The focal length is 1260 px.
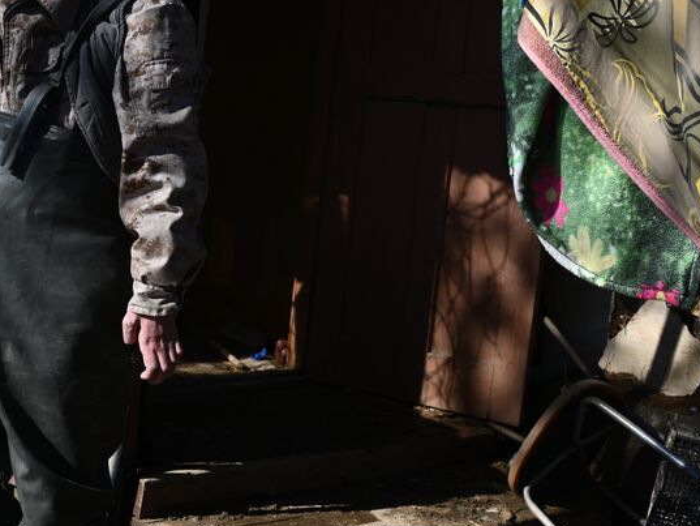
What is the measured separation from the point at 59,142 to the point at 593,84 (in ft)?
4.58

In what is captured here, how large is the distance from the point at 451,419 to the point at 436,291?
0.61 metres

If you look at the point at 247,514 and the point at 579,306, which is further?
the point at 579,306

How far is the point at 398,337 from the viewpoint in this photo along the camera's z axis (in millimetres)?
6142

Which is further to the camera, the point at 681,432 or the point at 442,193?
the point at 442,193

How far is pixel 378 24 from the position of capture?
20.4ft

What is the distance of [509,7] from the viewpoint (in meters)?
2.46

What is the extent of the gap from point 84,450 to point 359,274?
3.20 m

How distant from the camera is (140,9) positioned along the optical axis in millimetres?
3067

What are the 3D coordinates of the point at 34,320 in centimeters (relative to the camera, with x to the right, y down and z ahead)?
(-79, 14, 310)

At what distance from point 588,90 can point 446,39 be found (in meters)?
3.77

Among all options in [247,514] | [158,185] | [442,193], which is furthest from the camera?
[442,193]

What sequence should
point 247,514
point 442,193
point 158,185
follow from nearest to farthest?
point 158,185
point 247,514
point 442,193

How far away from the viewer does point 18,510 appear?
3419 millimetres

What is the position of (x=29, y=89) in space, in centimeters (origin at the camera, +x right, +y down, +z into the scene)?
(-81, -44, 315)

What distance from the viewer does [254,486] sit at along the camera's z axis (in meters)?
4.83

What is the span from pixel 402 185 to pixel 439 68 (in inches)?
23.0

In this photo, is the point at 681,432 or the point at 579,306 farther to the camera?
the point at 579,306

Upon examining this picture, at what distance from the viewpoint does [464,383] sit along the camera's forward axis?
19.6 feet

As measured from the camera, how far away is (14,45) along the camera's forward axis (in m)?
3.17

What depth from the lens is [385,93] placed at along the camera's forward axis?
6193mm

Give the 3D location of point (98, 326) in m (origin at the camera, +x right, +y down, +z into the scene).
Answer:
(-0.64, 0.16, 3.14)

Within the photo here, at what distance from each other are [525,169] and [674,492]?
109 inches
